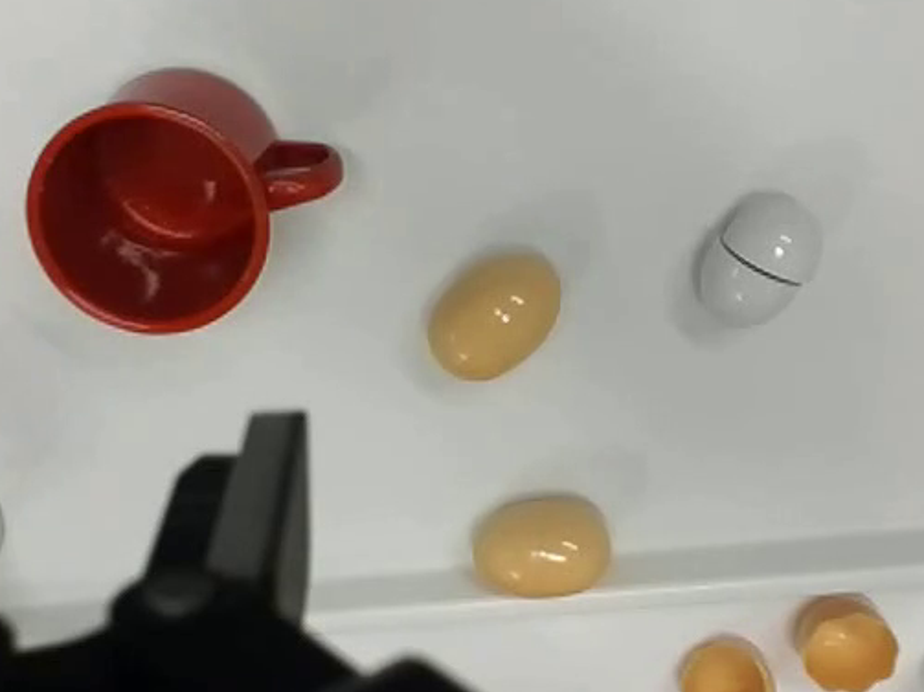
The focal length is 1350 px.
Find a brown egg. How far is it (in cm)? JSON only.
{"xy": [491, 316], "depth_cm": 55.8}
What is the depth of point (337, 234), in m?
0.590
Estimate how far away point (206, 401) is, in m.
0.629
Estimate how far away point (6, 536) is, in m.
0.667
